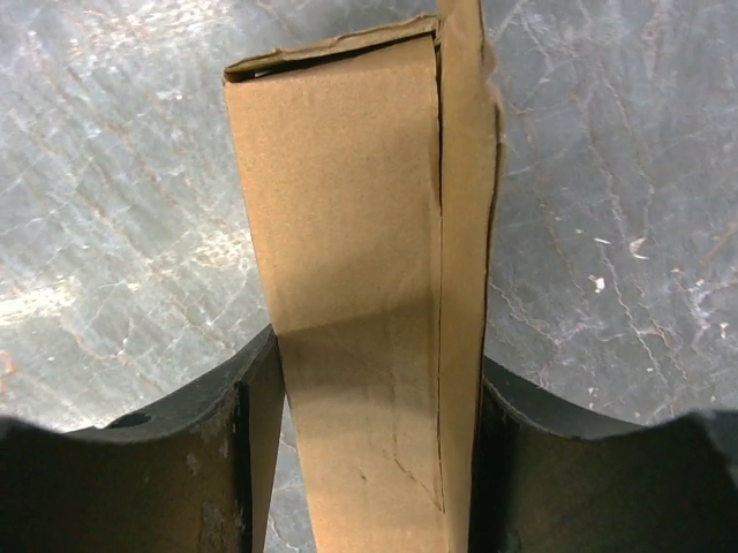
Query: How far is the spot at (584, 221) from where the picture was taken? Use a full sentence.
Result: The z-distance from the camera to the spot at (584, 221) is 8.4 inches.
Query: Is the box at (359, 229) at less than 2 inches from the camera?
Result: no
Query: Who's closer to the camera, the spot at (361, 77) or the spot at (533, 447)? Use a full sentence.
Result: For the spot at (361, 77) versus the spot at (533, 447), closer to the camera is the spot at (533, 447).
